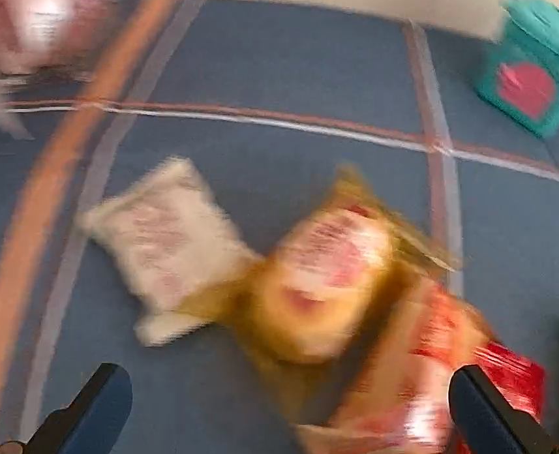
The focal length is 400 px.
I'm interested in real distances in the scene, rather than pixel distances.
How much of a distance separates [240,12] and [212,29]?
35 millimetres

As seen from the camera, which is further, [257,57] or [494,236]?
[257,57]

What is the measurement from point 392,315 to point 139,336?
112 mm

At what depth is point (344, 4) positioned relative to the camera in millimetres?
316

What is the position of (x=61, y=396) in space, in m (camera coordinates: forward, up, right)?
(0.152, -0.075, -0.101)

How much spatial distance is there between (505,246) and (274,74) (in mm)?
182

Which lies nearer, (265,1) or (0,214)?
(0,214)

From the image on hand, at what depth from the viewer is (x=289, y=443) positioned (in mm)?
152

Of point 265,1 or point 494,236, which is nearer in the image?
point 494,236

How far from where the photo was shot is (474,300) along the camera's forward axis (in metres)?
0.188

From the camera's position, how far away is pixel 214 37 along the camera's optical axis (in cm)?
27.7

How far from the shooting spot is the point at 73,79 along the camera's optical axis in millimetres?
249

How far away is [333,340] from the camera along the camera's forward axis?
5.67 inches

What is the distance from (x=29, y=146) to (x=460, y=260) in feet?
0.876

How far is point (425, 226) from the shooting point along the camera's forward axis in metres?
0.205

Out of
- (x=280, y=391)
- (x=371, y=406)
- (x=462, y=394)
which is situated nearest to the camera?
(x=462, y=394)

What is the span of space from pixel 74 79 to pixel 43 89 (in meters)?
0.025

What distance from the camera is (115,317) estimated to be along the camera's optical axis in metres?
0.173

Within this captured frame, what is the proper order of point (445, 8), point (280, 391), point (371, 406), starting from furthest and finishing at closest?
point (445, 8) > point (280, 391) > point (371, 406)

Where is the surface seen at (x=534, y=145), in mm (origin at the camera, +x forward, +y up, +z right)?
(251, 64, 189)

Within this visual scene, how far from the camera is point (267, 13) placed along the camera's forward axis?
0.301 metres

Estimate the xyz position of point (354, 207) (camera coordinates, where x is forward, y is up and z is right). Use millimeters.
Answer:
(164, 8, 31)

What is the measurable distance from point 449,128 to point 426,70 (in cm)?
6.3
